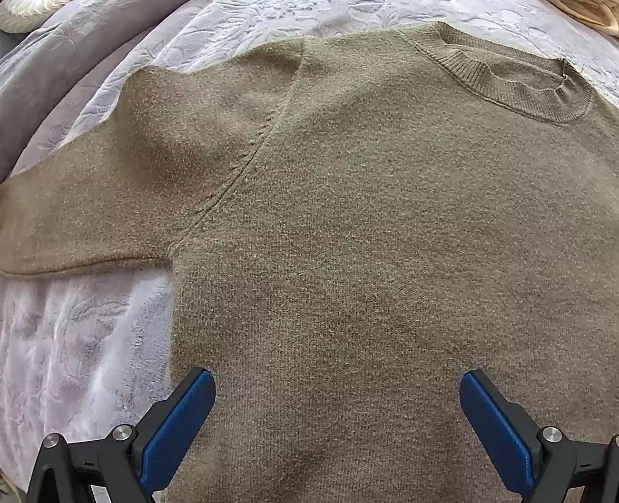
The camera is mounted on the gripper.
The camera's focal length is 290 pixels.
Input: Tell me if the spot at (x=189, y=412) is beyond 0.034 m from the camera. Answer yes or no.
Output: Yes
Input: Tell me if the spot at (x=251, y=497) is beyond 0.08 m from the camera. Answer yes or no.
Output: Yes
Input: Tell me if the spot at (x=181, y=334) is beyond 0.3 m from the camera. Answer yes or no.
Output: No
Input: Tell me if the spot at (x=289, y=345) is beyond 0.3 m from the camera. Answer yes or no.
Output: No
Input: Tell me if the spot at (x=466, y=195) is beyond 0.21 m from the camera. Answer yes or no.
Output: No
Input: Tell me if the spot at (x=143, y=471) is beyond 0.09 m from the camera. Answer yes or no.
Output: No
